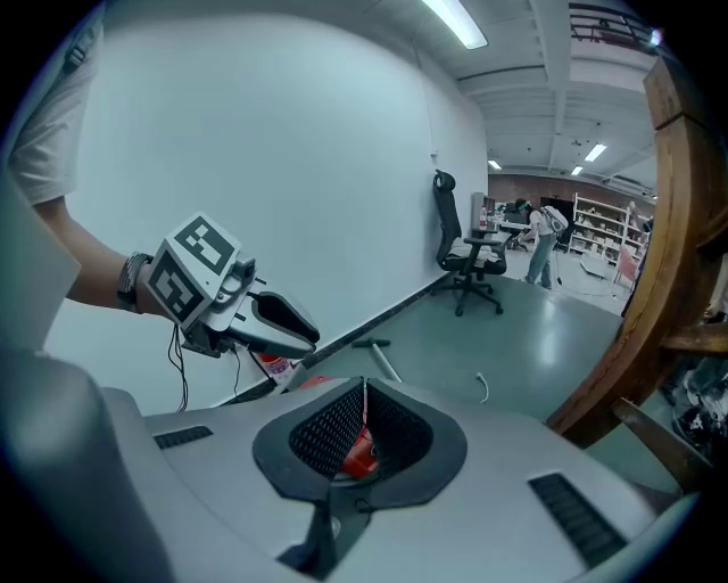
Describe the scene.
A fisheye view shows a room with pale walls and a greenish floor, with a gripper in the foreground and a person's arm at the left beside a second gripper-like device. A black office chair stands near the wall, and a brown wooden frame is on the right. In the background, someone wearing a light backpack stands near a desk and shelves.

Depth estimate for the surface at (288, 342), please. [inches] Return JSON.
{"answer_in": 7.1}

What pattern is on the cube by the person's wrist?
Black and white square fiducial markers

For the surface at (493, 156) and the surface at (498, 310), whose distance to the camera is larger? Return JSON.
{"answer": "surface at (493, 156)"}

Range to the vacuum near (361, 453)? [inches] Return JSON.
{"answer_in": 11.6}

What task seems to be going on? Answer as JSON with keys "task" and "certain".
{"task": "using a gripper to handle or reach for a red object", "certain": false}

